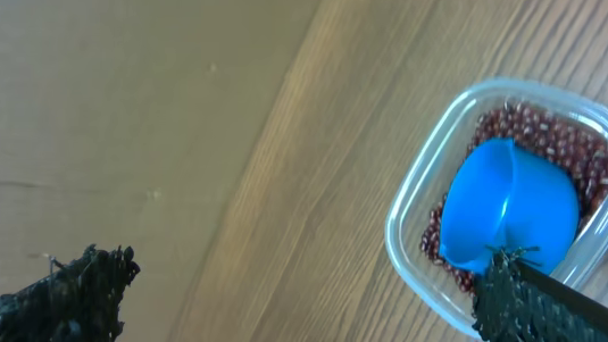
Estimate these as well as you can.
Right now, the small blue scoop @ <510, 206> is 15 cm from the gripper tips.
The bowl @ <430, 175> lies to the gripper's right.
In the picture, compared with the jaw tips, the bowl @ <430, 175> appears higher.
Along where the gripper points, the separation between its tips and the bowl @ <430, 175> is 17 cm.
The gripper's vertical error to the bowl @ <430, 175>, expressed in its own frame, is 7 cm down.
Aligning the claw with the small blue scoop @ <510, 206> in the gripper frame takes 11 cm to the right and 5 cm down.
